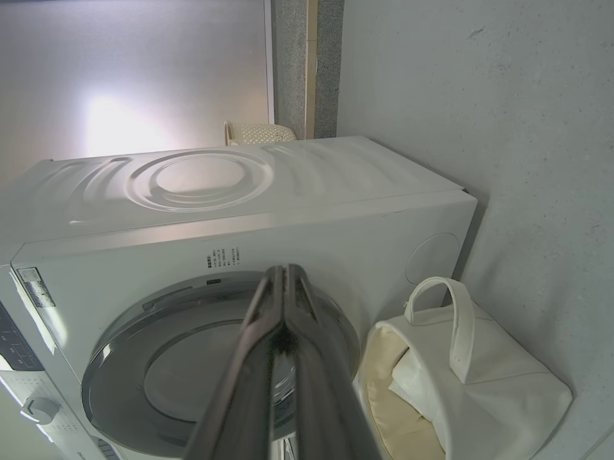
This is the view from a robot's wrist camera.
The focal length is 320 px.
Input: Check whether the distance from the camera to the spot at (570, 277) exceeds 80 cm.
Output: No
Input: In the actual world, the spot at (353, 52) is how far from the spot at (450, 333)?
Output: 83 cm
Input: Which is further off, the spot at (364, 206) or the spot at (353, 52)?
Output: The spot at (353, 52)
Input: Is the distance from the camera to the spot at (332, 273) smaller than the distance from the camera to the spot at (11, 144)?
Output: Yes
